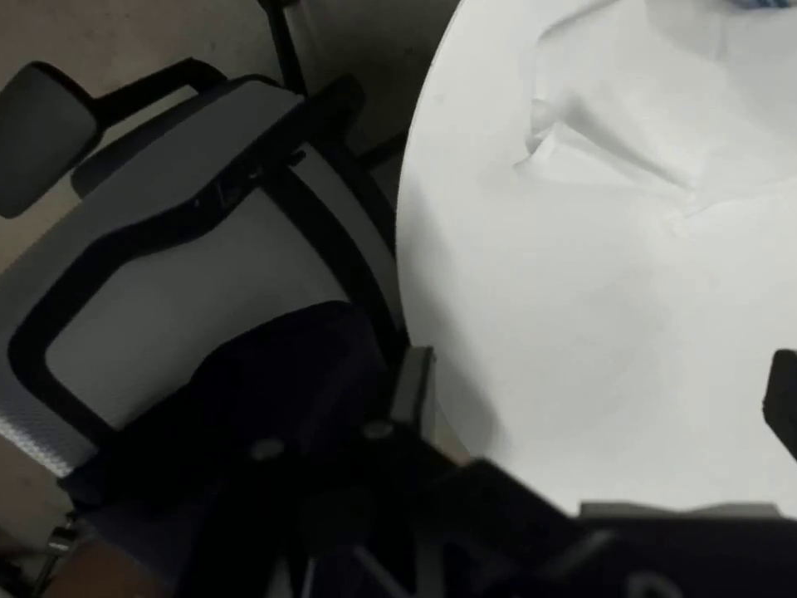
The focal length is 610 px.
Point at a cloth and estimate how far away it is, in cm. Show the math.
Pixel: (289, 383)
Opposite edges: (107, 537), (368, 322)
Apparent span = √((368 − 107)² + (537 − 322)²) = 338 px
Physical span ≈ 21.5 cm
Distance from the camera = focal length × physical span ÷ apparent span = 610 × 21.5 ÷ 338 = 38.8 cm
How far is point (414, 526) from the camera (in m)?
0.10
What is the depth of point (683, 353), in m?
0.58
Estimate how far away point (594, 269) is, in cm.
55.2
